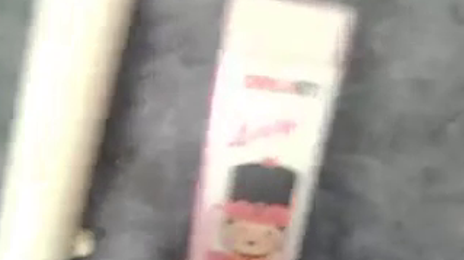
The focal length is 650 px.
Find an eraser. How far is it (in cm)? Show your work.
Pixel: (266, 161)
Opposite edges: (199, 169), (314, 190)
Apparent size = sqrt((314 - 199)**2 + (190 - 169)**2) = 117 px
Real size ~ 1.7 cm
Distance = focal length * real size / apparent size = 650 * 1.7 / 117 = 9.4 cm
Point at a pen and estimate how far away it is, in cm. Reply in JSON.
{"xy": [79, 86], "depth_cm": 9.3}
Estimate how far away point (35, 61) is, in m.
0.092
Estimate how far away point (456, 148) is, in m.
0.107
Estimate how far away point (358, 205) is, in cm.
11.2
